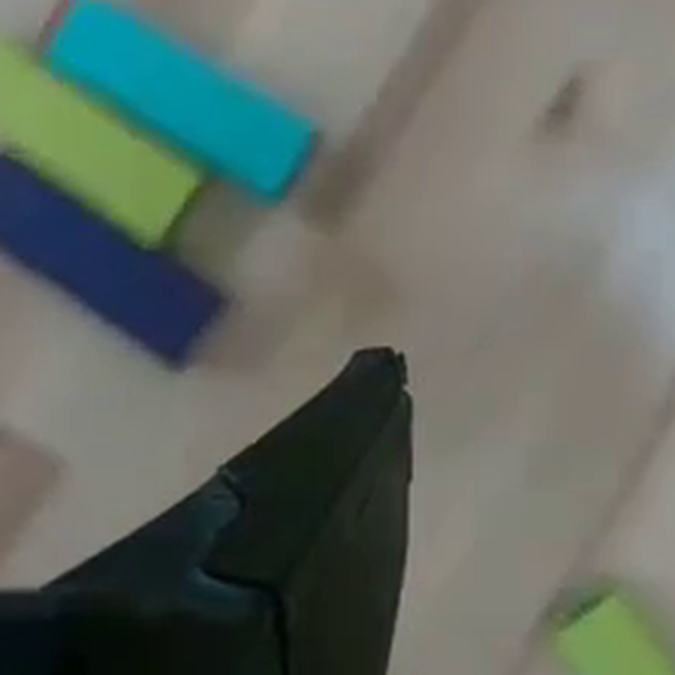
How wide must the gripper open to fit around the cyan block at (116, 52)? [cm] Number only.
2.5
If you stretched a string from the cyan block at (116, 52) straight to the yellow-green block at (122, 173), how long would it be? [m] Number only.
0.034
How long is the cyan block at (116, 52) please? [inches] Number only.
3.0
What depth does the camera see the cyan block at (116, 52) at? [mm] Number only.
270
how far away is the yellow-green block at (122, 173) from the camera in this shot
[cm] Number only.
26.9
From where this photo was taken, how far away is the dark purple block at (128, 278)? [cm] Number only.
26.9
